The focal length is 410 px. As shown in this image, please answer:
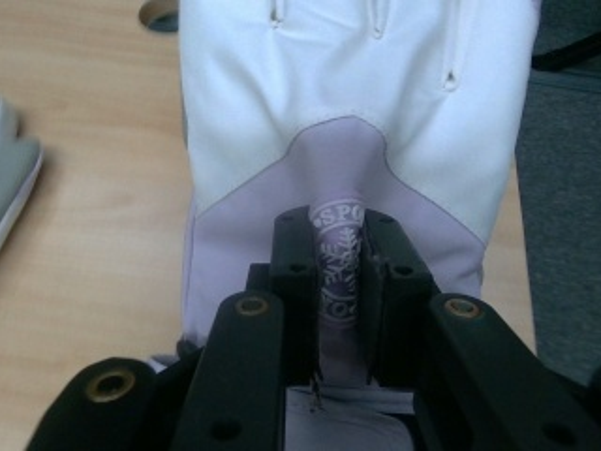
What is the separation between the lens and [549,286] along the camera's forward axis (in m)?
0.85

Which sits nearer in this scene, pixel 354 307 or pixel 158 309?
pixel 354 307

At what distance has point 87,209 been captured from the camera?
23.1 centimetres

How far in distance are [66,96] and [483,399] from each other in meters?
0.30

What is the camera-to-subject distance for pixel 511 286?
0.710 feet

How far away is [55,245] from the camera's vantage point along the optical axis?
22.1 cm

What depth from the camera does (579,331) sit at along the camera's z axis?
81.5cm

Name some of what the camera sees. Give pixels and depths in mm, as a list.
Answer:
- white-and-lavender glove (346, 85): 100 mm

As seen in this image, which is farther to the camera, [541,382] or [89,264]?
[89,264]

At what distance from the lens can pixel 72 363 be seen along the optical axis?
19.4cm

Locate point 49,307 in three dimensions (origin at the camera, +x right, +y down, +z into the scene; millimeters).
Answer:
(-129, 42, 206)

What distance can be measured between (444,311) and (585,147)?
1.18 m

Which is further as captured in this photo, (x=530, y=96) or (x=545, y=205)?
(x=530, y=96)

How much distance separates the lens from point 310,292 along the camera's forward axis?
0.08 m

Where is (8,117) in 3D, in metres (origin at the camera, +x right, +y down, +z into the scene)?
(-0.177, -0.065, 0.241)

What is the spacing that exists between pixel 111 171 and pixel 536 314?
33.70 inches

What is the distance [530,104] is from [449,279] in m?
1.12

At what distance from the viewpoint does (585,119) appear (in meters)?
1.06
